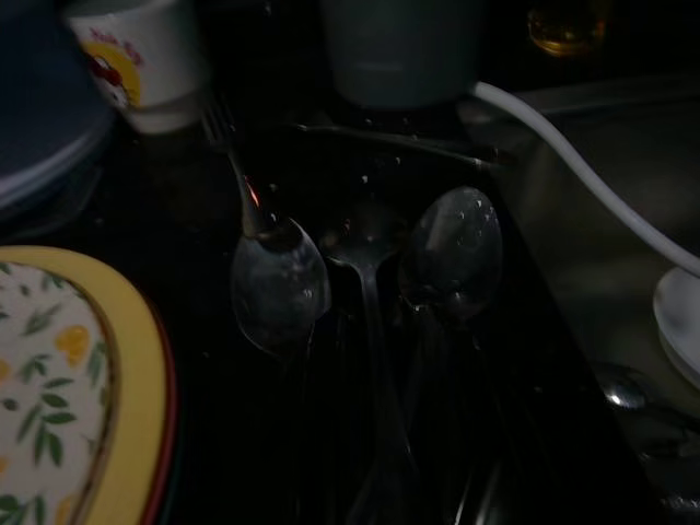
Question: Could you figure out which of point (x=161, y=345) and point (x=80, y=505) is farther away?
A. point (x=80, y=505)
B. point (x=161, y=345)
Answer: B. point (x=161, y=345)

Question: the depth at point (x=201, y=84)?
A. 76 centimeters
B. 117 centimeters
C. 49 centimeters
D. 32 centimeters
Answer: D. 32 centimeters

Question: How far would I have to move to get from point (x=201, y=84) to point (x=161, y=345) in a straight line?
A. 31 centimeters
B. 16 centimeters
C. 11 centimeters
D. 22 centimeters
Answer: D. 22 centimeters

